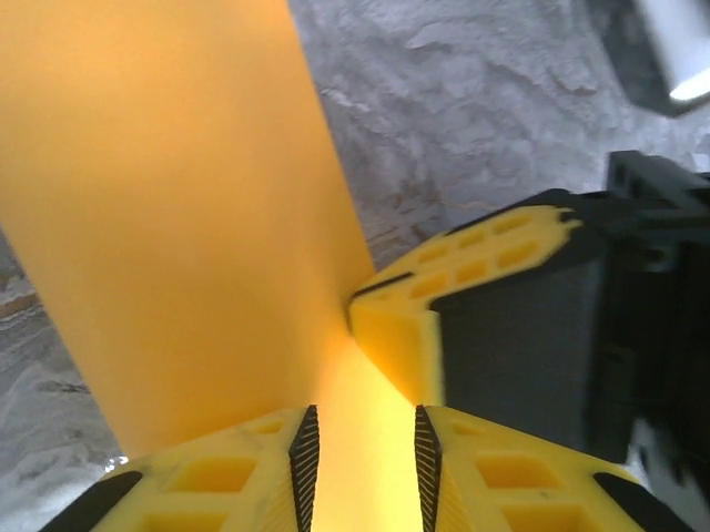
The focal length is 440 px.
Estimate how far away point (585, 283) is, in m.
0.085
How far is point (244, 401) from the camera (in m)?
0.114
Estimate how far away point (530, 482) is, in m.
0.069
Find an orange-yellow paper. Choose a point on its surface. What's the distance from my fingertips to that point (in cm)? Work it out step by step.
Where the fingertips would meet: pixel (366, 430), depth ≈ 9.3 cm
Orange-yellow paper: pixel (179, 218), depth ≈ 10.0 cm
Ahead = object depth − fingertip depth = 10.0 − 9.3 = 0.7 cm
Right of the fingertips ≈ -4.3 cm
Down from the fingertips ≈ -4.6 cm
Straight-line distance = √(ahead² + right² + down²) = √(0.7² + (-4.3)² + (-4.6)²) = 6.3 cm
